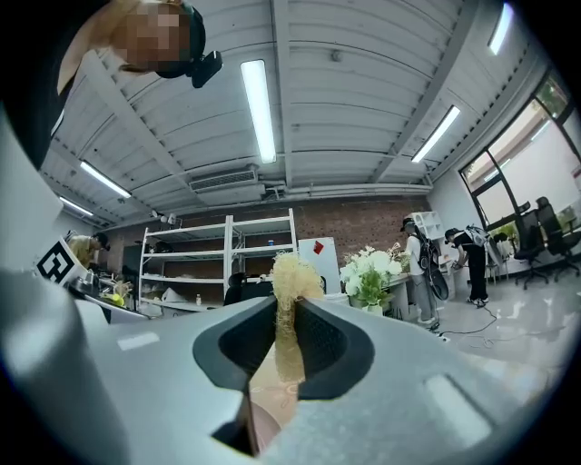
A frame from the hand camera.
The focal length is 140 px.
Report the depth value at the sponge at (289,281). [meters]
Roughly 0.10 meters.

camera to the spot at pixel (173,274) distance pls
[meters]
About 2.31 meters from the camera.

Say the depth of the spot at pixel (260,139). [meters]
It's roughly 1.41 meters from the lens.

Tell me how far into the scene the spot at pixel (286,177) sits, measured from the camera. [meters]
It's roughly 2.42 meters from the lens.

